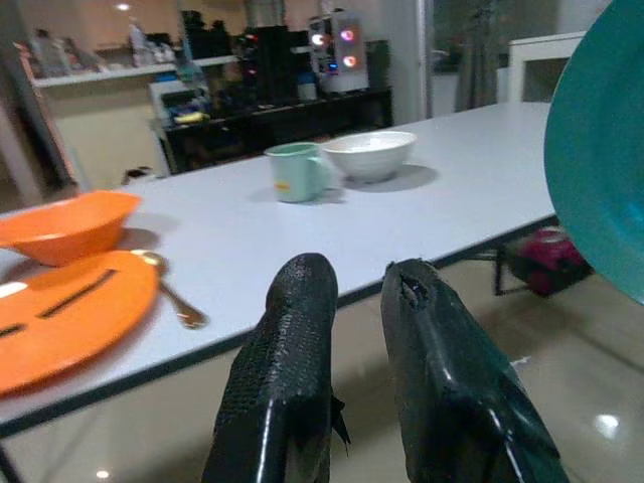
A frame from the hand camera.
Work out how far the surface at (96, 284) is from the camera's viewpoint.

Maybe 42.8 centimeters.

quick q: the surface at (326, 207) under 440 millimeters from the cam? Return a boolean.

False

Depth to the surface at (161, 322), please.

35.5 centimeters or so.

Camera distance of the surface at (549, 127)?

26.2 centimeters or so.

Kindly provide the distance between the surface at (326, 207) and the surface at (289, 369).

Around 52.2 centimeters, point to point.

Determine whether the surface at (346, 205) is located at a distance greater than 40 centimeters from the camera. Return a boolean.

True

